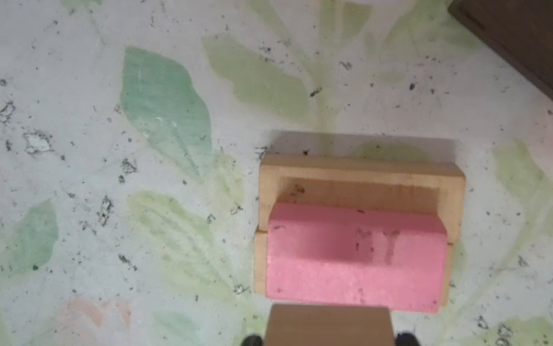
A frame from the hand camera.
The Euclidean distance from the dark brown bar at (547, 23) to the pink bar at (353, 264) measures 4 inches.
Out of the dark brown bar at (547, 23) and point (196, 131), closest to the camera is the dark brown bar at (547, 23).
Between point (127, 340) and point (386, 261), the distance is 5 inches.
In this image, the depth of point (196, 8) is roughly 6 inches.
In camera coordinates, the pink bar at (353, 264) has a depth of 5 inches.
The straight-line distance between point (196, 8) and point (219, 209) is 3 inches.
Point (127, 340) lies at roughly 8 inches from the camera.
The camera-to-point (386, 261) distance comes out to 5 inches.
